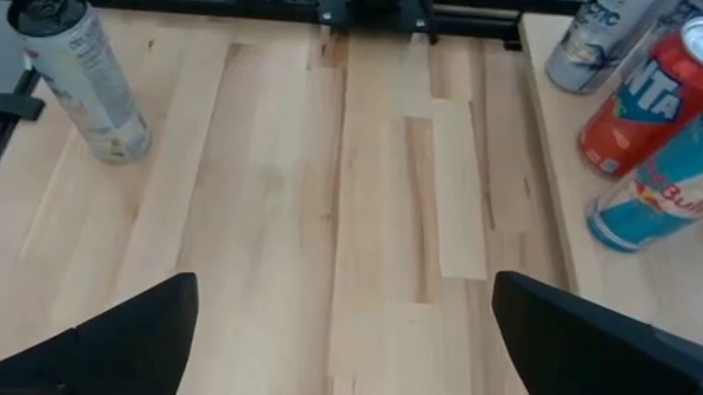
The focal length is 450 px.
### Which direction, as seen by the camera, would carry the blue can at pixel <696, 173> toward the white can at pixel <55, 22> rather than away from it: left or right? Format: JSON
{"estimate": "left"}

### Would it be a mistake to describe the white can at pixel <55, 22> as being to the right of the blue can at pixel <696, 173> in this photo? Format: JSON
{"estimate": "yes"}

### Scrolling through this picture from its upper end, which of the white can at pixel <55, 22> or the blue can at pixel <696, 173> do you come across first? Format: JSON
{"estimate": "the white can"}

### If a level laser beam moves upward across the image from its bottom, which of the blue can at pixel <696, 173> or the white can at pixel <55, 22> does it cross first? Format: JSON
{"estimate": "the blue can"}

